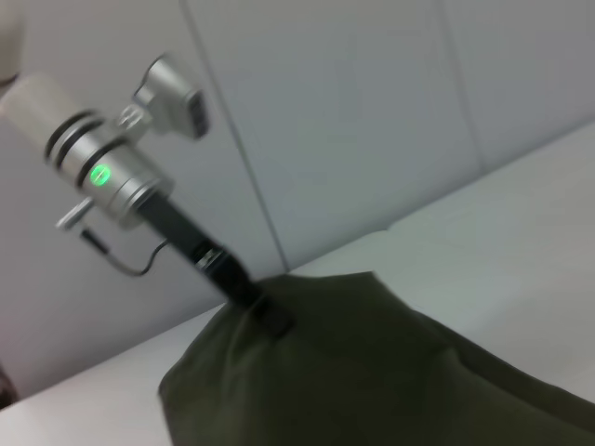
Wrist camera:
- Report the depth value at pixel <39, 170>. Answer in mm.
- approximately 711 mm
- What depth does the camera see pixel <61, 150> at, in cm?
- approximately 41.1 cm
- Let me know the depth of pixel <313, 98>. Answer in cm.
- approximately 83.1 cm
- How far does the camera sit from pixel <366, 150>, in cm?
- approximately 87.4 cm
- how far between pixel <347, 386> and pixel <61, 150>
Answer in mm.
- approximately 282 mm
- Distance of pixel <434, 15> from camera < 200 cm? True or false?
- true
